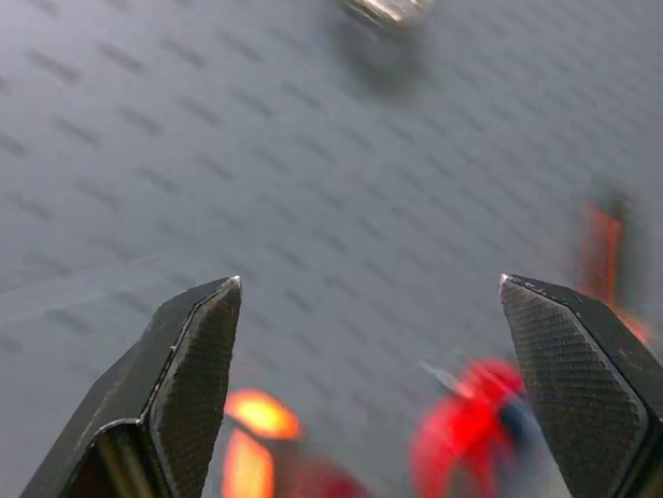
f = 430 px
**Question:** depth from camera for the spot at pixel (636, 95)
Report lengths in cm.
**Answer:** 34.6 cm.

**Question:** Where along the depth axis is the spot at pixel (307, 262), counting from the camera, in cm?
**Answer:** 24.0 cm.

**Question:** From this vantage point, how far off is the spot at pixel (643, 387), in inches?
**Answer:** 2.4 in.

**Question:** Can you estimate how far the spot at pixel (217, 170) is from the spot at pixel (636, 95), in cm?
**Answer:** 34.5 cm.

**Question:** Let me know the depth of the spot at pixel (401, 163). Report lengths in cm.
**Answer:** 26.0 cm.

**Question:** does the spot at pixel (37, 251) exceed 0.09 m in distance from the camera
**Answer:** Yes.

